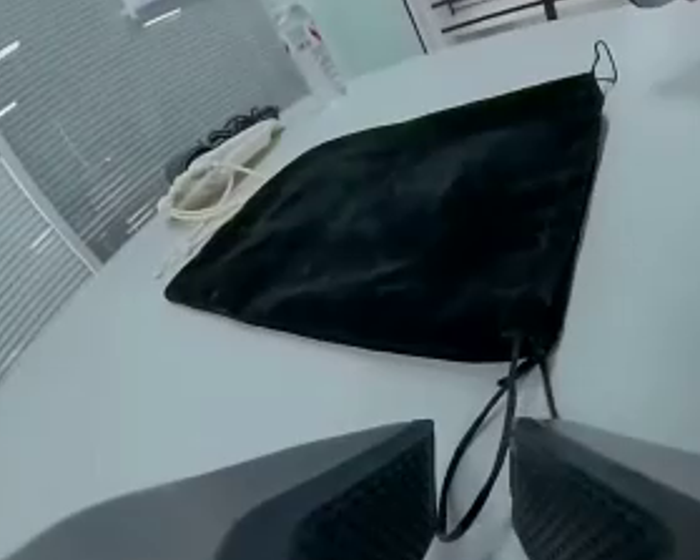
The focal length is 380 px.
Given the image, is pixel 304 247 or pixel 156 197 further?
pixel 156 197

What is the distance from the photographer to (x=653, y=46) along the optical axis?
24.6 centimetres

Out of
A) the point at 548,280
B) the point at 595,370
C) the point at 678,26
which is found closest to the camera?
the point at 595,370

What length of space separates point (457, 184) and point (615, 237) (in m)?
0.109

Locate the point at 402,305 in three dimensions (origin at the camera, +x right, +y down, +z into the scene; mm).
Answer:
(24, 12, 179)

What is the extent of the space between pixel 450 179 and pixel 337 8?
1901 mm

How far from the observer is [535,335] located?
12.8 centimetres

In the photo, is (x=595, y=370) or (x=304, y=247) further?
(x=304, y=247)

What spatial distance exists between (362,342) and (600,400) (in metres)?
0.108

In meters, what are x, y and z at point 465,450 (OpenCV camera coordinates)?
(0.036, 0.059, 0.120)

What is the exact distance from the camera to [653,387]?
0.303ft

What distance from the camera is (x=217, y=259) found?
0.349 m

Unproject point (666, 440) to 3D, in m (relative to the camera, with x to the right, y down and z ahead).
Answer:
(0.087, 0.051, 0.081)

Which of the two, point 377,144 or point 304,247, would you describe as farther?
point 377,144

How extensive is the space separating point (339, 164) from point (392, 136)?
5.6 centimetres

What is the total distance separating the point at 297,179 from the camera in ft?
1.276

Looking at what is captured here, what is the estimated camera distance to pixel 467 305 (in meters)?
0.156

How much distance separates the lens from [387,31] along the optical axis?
1.857 metres

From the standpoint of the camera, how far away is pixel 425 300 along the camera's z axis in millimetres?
172

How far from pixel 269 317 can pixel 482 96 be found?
29.5 cm

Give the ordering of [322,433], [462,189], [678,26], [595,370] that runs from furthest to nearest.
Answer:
[678,26] → [462,189] → [322,433] → [595,370]

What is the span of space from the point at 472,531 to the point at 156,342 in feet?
0.962

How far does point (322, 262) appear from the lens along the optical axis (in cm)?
24.6
